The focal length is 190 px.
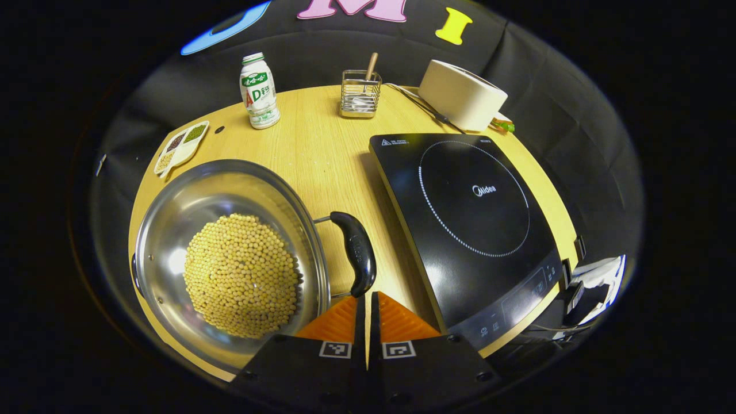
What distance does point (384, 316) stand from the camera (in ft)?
0.323

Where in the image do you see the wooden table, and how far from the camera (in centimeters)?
[322, 150], 29.2 centimeters

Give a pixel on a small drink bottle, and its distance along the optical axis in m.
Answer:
(258, 90), 0.220 m

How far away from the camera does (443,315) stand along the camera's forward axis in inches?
5.58

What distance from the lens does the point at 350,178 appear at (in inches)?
10.48

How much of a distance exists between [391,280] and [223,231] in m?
0.242

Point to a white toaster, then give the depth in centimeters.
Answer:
(463, 95), 27.5 centimeters

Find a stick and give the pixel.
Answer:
[372, 65]

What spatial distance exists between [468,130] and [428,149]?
0.218 m

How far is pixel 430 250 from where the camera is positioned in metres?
0.171

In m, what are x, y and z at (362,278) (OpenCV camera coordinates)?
(-0.003, 0.056, 0.126)

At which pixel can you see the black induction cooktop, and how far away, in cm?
[472, 213], 19.2 cm

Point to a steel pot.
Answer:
(172, 230)

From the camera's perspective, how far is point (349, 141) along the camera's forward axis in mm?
308

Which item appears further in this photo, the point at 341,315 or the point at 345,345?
the point at 341,315

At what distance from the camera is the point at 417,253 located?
0.566ft

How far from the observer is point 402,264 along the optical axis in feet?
0.695

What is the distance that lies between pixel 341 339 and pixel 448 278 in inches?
5.05

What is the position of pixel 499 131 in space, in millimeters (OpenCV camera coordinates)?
(394, -268, 391)

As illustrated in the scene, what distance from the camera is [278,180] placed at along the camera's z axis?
16.3 cm

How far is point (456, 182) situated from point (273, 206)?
22.4cm

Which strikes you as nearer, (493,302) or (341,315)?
(341,315)

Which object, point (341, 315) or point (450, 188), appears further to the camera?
point (450, 188)
